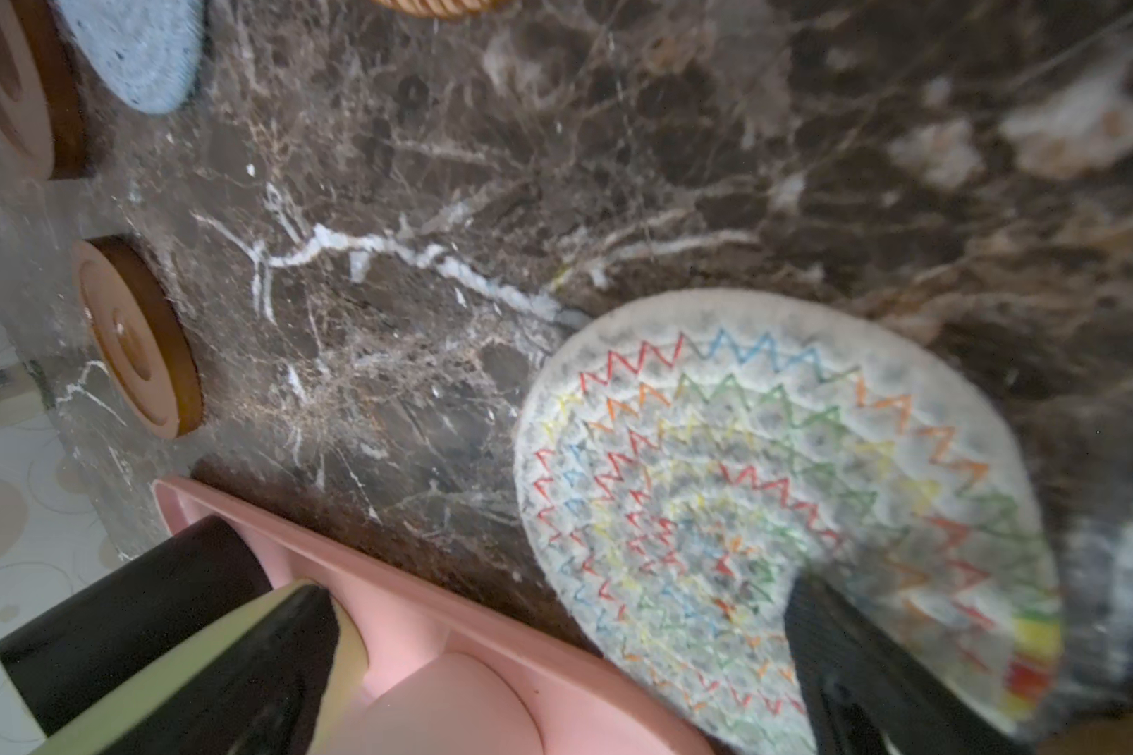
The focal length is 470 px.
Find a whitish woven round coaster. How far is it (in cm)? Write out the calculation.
Position in the image: (764, 490)
Edge pixels: (539, 562), (1029, 480)
Apparent span = sqrt((1029 - 539)**2 + (562 - 480)**2) = 497 px
Real span ~ 10.4 cm
Distance from the camera = focal length * real span / apparent span = 470 * 10.4 / 497 = 9.8 cm
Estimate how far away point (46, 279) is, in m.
0.35
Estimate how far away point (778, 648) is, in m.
0.10
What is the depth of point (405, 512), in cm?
17.9
